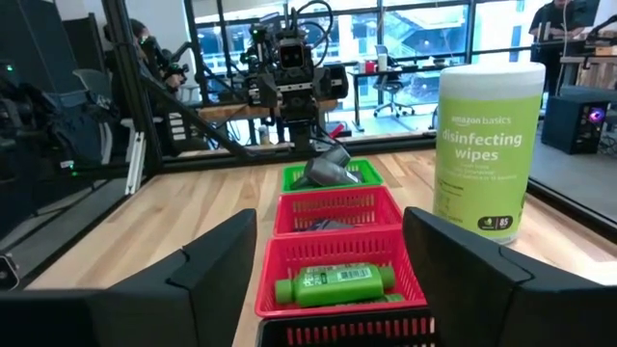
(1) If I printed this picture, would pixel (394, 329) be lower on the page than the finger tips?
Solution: Yes.
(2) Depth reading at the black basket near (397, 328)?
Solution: 242mm or so.
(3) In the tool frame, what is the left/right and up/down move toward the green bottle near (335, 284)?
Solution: Go 14mm to the right and 138mm down.
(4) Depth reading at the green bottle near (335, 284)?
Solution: 282mm or so.
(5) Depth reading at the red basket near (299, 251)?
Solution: 348mm or so.
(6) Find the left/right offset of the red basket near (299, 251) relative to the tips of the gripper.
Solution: Close to 19mm to the left.
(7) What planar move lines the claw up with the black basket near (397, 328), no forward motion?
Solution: Adjust 60mm to the right and 143mm down.
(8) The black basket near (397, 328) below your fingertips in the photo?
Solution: Yes.
